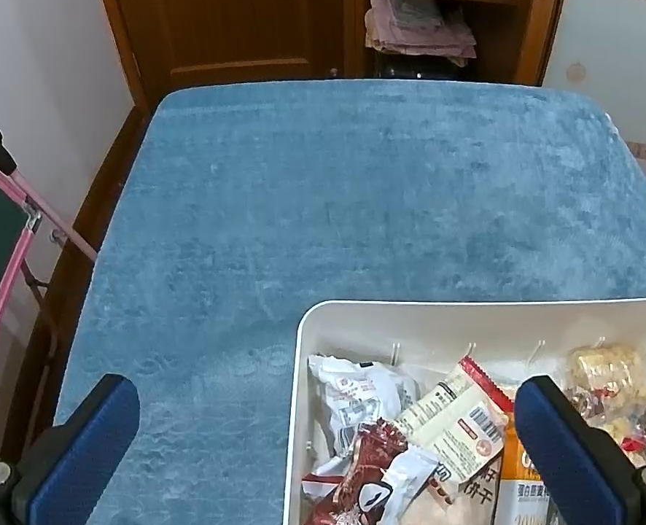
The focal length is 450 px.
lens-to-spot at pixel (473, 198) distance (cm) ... 46.1
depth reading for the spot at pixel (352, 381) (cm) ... 28.7
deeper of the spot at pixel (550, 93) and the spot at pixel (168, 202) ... spot at pixel (550, 93)
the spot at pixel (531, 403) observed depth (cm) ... 9.7
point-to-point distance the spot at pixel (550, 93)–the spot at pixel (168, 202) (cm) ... 56.4
